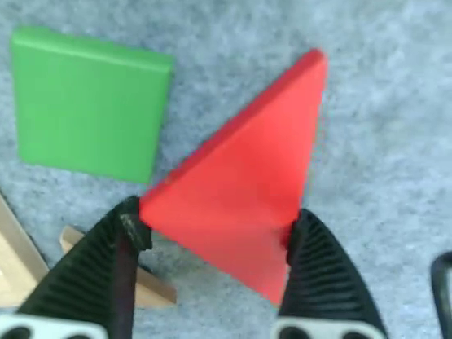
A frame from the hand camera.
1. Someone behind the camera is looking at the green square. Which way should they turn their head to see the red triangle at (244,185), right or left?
right
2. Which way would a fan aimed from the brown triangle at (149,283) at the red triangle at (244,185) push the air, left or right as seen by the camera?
right
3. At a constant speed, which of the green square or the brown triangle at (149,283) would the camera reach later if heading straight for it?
the brown triangle
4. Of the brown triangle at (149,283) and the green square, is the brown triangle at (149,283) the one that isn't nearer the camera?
yes
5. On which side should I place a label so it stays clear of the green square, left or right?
right
